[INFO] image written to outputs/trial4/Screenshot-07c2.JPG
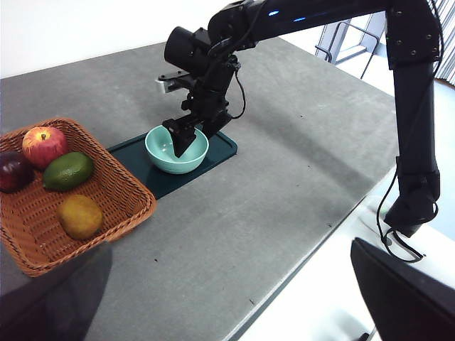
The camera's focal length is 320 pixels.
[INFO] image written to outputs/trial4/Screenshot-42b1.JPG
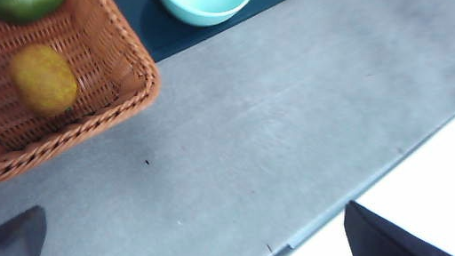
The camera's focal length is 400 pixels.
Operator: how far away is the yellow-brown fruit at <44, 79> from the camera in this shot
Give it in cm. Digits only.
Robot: 37.7
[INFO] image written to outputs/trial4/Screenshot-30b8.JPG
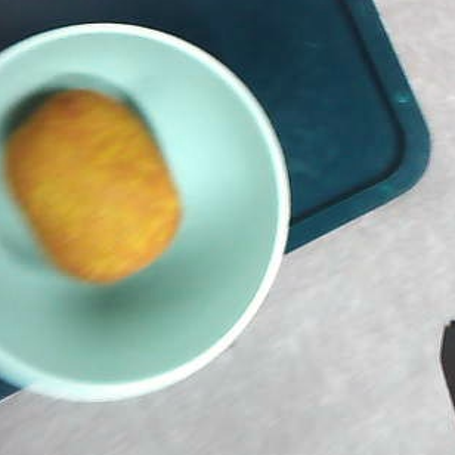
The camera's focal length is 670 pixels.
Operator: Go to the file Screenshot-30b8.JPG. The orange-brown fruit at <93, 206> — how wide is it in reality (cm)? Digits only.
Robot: 5.3
